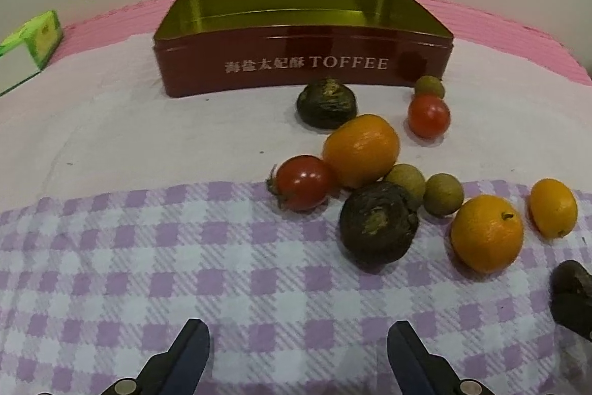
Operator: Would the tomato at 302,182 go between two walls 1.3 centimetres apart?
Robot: no
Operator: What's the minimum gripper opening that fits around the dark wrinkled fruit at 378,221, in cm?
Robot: 3.6 centimetres
